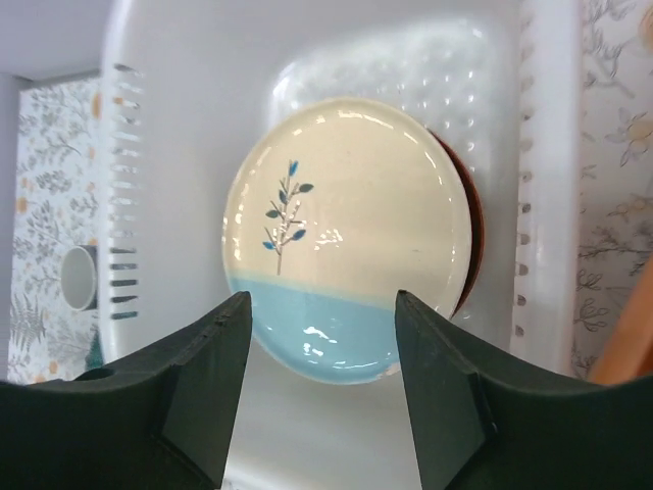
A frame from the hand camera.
<question>distance camera pixel column 68, row 116</question>
<answer>About 58.5 centimetres</answer>
<question>Judging from the image, how far is pixel column 563, row 291 from pixel column 238, row 359?</question>
<answer>About 11.6 centimetres</answer>
<question>Depth reading at pixel column 293, row 386?</question>
<answer>About 31.7 centimetres</answer>
<question>What's the z-distance of pixel column 533, row 168 from the camera?</question>
<answer>About 15.2 centimetres</answer>
